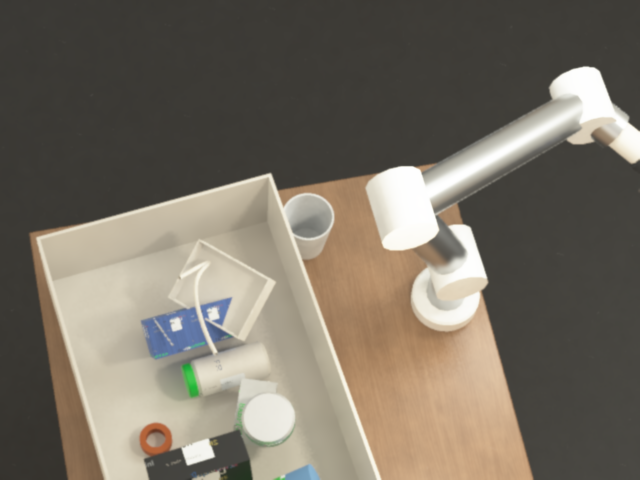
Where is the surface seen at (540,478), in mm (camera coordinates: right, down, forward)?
(459, 497, 3638)

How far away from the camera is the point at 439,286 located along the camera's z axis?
282.2 centimetres

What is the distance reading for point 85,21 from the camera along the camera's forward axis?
4.078m

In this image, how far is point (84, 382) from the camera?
2.909m

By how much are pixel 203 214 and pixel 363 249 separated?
294 millimetres

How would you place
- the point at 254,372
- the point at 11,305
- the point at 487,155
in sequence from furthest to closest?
1. the point at 11,305
2. the point at 254,372
3. the point at 487,155

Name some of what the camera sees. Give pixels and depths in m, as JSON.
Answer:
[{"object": "jar", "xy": [226, 369], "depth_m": 2.864}]

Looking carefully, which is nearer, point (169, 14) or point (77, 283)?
point (77, 283)

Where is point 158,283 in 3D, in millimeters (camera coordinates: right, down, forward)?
(-277, 75, 2992)

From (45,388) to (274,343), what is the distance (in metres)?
0.893

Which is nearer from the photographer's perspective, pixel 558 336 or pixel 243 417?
pixel 243 417

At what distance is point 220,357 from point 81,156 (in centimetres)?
117.6

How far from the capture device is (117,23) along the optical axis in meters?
4.079

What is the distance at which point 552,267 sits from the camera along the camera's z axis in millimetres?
3851

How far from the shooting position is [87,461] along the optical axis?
285.3 centimetres

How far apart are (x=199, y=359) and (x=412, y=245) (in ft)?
1.500

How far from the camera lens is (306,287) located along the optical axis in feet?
9.309

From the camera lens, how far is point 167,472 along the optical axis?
8.603 ft
